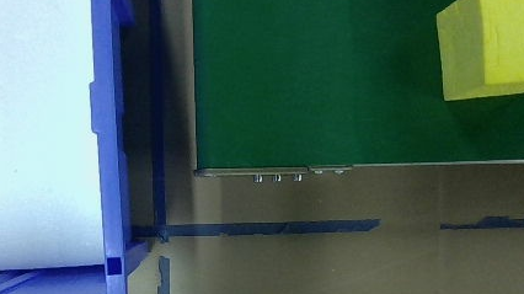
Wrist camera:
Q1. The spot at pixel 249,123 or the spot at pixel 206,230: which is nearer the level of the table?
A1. the spot at pixel 206,230

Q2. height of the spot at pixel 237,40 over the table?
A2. 7.1 centimetres

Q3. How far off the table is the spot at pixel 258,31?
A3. 7.1 centimetres

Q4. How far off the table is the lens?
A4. 47.4 centimetres

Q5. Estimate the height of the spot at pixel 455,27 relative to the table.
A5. 9.5 centimetres

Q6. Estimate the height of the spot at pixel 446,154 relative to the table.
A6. 7.2 centimetres

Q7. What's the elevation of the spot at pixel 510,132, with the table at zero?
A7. 7.1 centimetres

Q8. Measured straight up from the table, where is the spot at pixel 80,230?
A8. 3.8 centimetres

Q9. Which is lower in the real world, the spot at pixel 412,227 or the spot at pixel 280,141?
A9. the spot at pixel 412,227

